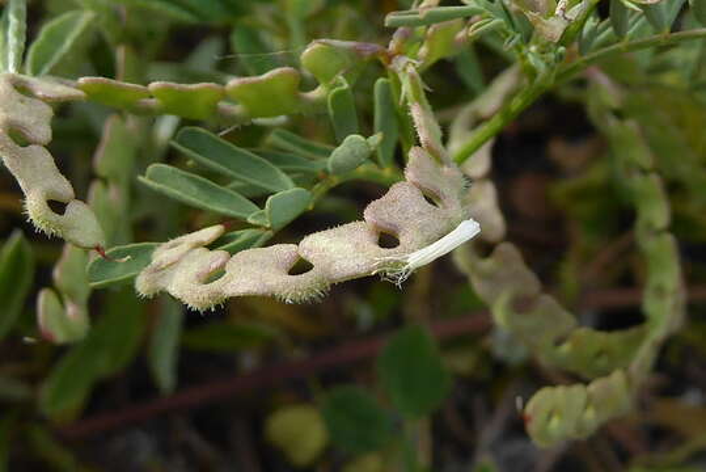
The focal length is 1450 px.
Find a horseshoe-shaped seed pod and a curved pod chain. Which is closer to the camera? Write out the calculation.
Horseshoe-shaped seed pod: pixel (322, 245), depth ≈ 10.4 cm
Curved pod chain: pixel (558, 325), depth ≈ 13.3 cm
Compare the depths: 10.4 < 13.3
Closer: horseshoe-shaped seed pod
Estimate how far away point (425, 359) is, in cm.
16.4
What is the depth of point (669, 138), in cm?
15.4
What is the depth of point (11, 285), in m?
0.147
